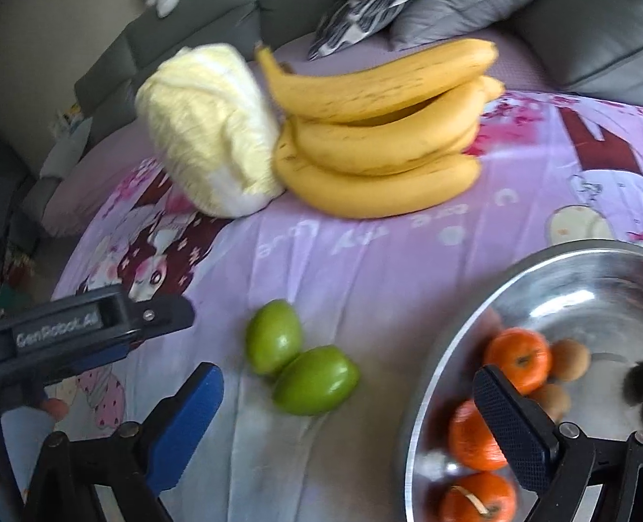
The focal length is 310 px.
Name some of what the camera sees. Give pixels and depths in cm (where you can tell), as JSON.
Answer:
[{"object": "cabbage", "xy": [205, 135], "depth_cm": 19.6}, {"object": "cartoon-print sheet", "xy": [390, 274], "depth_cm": 20.5}, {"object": "grey sofa", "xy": [240, 1]}]

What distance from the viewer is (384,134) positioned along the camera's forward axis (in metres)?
0.20

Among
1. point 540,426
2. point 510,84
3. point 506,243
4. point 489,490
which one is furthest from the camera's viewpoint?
point 510,84

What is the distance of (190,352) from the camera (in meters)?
0.23

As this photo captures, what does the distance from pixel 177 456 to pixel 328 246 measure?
19.0cm

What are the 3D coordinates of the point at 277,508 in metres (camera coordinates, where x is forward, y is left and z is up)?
(0.140, 0.031, -0.150)

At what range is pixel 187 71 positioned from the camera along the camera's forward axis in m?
0.17

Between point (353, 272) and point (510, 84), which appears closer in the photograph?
point (353, 272)

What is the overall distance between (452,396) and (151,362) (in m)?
0.26

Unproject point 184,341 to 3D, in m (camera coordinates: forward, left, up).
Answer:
(0.242, 0.121, -0.069)

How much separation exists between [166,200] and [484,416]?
438 millimetres

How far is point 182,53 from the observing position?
17.1cm

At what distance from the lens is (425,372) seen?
5.31 inches

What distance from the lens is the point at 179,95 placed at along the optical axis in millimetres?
172

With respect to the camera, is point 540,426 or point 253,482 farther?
point 253,482

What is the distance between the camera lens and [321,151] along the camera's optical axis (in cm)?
21.8

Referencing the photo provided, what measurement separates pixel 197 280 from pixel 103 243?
27.4 centimetres

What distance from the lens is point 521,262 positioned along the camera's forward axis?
0.14 metres
